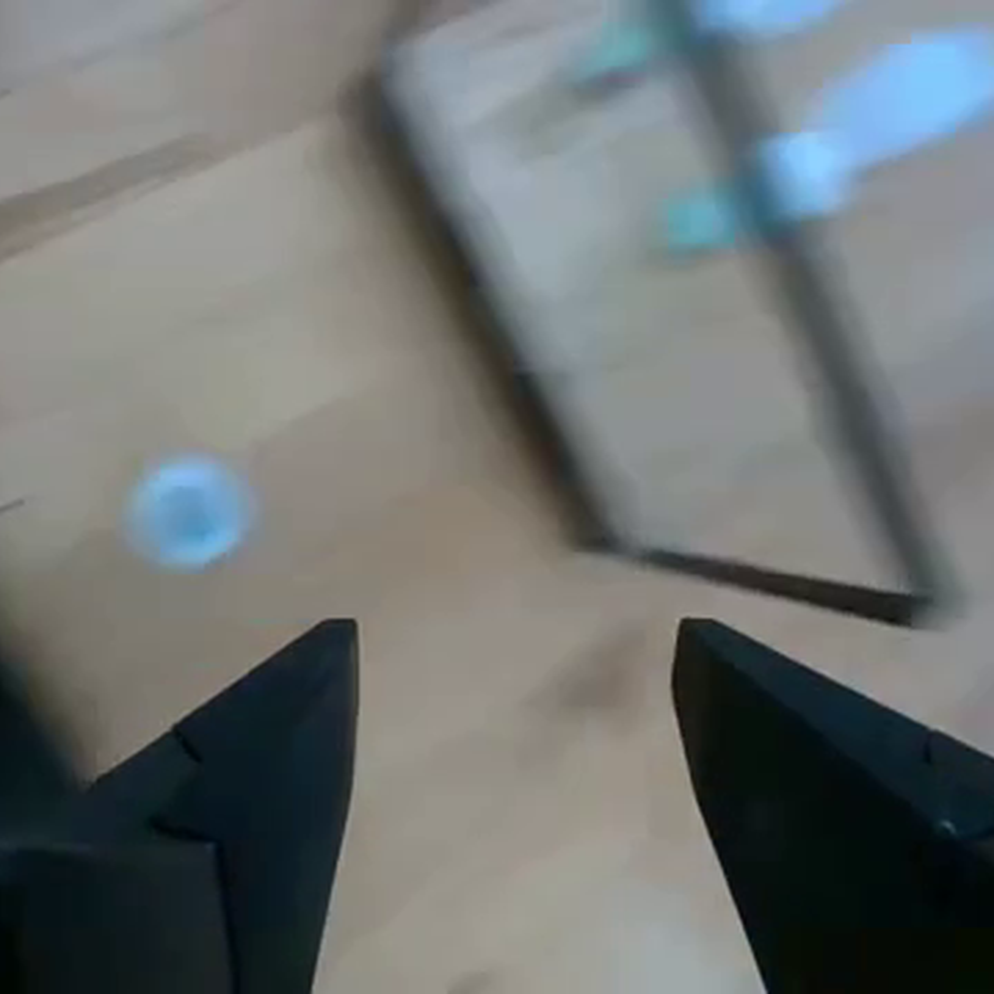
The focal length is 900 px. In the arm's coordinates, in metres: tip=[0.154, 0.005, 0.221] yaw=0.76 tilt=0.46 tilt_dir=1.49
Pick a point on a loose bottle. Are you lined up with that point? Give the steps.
Loose bottle: at (186, 512)
Spot straight below the gripper: (243, 527)
Offset right in the image ≈ -0.020 m
Offset up in the image ≈ 0.007 m
Image right, in the arm's axes = (cos(yaw), sin(yaw)) = (cos(0.76), sin(0.76)) = (0.725, 0.689)
Image up, in the arm's axes = (-sin(yaw), cos(yaw)) = (-0.689, 0.725)
Move = offset right * image right + offset up * image up = -0.020 * (0.725, 0.689) + 0.007 * (-0.689, 0.725) = (-0.019, -0.009) m
Target = tip + move = (0.154, 0.005) + (-0.019, -0.009) = (0.135, -0.004) m
Distance to move = sqrt((-0.019)^2 + (-0.009)^2) = 0.021 m
Lined up (within 0.02 m)? 0.021 >= 0.02, so no
